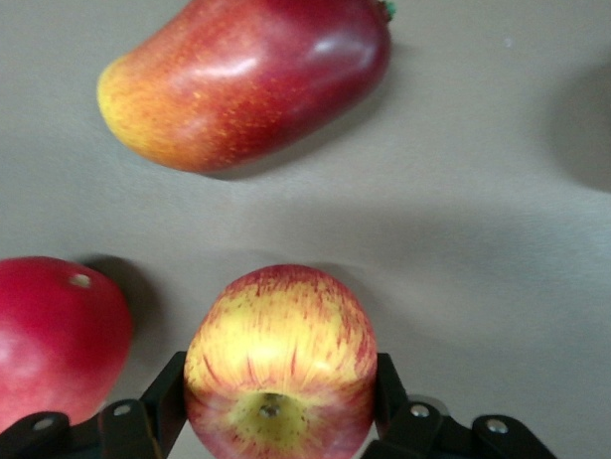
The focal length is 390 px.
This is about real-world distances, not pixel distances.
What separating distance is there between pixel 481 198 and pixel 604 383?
10.6 cm

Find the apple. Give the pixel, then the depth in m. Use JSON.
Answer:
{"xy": [281, 366], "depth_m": 0.120}

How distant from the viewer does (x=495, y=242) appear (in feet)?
0.597

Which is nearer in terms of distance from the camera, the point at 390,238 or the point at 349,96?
the point at 349,96

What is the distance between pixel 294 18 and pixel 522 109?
0.373 feet

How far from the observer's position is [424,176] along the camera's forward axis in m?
0.184

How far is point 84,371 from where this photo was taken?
0.148m

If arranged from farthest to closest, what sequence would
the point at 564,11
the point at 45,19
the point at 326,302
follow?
the point at 45,19 > the point at 564,11 > the point at 326,302

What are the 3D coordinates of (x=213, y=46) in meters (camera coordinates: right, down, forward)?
(-0.032, -0.064, 0.136)

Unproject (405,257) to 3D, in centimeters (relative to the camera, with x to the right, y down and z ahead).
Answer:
(4.9, 1.4, 18.6)

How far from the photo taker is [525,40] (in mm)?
175

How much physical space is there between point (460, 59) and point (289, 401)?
165 millimetres

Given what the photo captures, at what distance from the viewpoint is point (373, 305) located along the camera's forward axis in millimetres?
189

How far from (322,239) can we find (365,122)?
60 mm

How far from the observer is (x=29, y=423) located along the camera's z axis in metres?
0.100

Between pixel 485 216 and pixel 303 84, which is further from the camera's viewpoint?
pixel 485 216

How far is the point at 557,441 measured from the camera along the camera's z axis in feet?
0.603

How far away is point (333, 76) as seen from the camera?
0.468 feet
